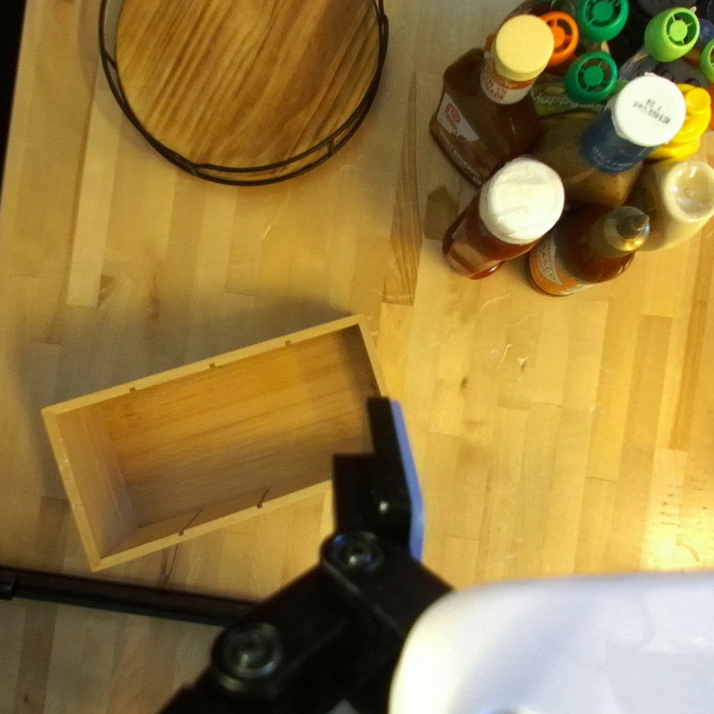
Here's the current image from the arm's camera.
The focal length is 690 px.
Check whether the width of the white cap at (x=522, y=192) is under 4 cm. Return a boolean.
False
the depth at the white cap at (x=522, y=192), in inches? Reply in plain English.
The range from the camera to the white cap at (x=522, y=192) is 18.3 in.
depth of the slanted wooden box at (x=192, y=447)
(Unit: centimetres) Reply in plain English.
From the viewpoint of this photo, the slanted wooden box at (x=192, y=447) is 61.4 cm away.
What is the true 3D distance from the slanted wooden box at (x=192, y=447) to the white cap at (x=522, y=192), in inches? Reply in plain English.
As the crow flies, the slanted wooden box at (x=192, y=447) to the white cap at (x=522, y=192) is 13.5 in.
